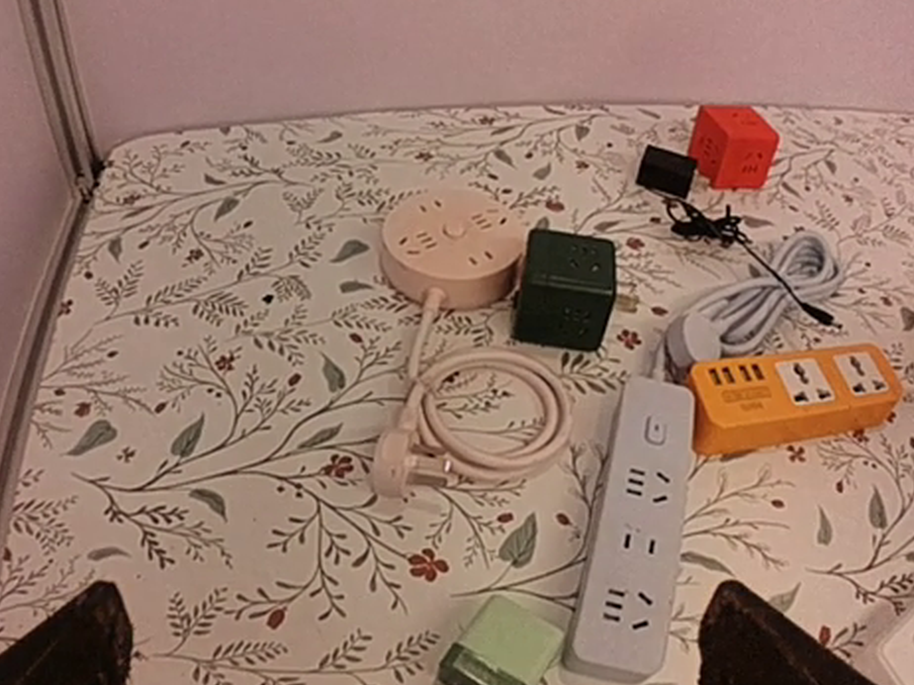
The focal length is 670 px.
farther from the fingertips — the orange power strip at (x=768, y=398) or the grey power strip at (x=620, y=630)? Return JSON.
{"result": "orange power strip"}
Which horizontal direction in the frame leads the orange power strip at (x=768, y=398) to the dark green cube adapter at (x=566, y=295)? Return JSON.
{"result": "left"}
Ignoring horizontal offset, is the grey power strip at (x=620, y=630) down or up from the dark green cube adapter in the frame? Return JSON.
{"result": "down"}
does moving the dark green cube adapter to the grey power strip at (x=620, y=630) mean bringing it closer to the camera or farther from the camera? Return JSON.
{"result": "closer"}
